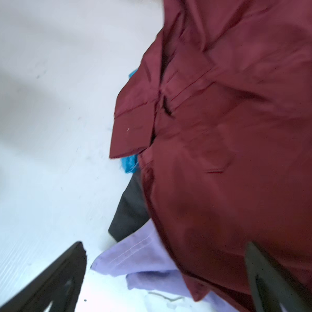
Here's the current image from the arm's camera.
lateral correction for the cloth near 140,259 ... 0.022 metres to the left
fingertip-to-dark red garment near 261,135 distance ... 0.120 metres
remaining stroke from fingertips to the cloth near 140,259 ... 0.050 metres
